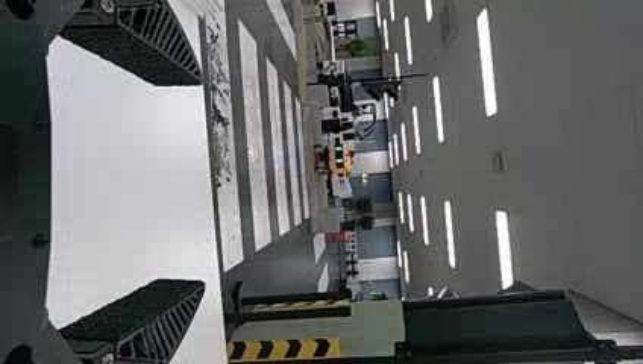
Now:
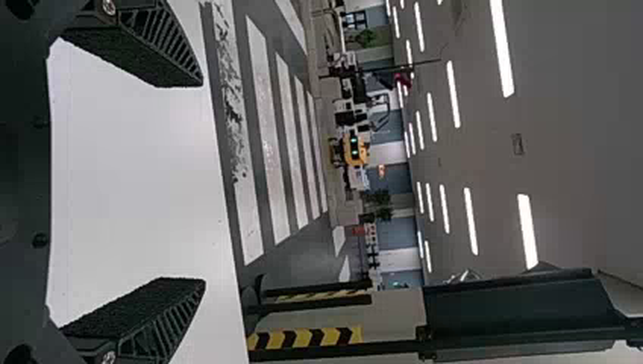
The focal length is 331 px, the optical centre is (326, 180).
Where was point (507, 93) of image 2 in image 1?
[489, 112]
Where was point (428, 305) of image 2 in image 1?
[407, 321]
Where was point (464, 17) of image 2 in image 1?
[452, 35]
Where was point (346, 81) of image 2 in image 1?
[334, 89]
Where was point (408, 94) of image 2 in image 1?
[394, 106]
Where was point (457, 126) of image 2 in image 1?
[440, 140]
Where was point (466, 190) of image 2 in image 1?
[446, 203]
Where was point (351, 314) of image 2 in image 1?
[329, 326]
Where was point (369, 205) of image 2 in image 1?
[350, 213]
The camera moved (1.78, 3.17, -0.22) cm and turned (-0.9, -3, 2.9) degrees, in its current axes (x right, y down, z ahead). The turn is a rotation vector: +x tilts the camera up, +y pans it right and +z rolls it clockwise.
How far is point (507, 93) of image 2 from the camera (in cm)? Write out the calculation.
Match in image 1: (489, 112)
Lens distortion: small
Without the rotation = (489, 112) rotated by (0.9, 3, -2.9) degrees = (508, 96)
Disparity in y = 96 - 93 = 3 px, too small to triangulate
Depth by eye ≈ 381.8 cm
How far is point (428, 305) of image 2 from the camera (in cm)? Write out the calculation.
Match in image 1: (407, 321)
Lens distortion: small
Without the rotation = (407, 321) rotated by (0.9, 3, -2.9) degrees = (432, 312)
Disparity in y = 312 - 305 = 7 px, too small to triangulate
Depth by eye ≈ 144.2 cm
